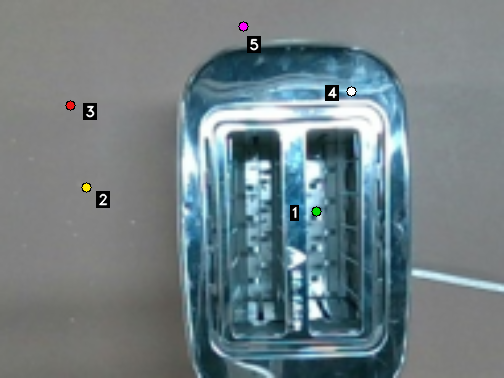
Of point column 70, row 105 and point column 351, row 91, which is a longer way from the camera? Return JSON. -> {"value": "point column 70, row 105"}
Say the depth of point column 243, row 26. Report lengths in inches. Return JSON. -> {"value_in": 24.5}
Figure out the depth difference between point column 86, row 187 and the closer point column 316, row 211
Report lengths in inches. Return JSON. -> {"value_in": 6.1}
